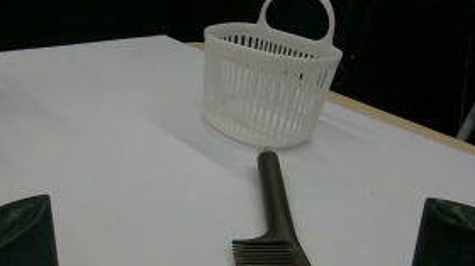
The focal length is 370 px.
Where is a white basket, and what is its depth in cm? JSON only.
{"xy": [270, 68], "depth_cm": 32.1}
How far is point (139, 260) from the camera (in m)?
0.238
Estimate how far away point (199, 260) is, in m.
0.243
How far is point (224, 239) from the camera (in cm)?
26.1
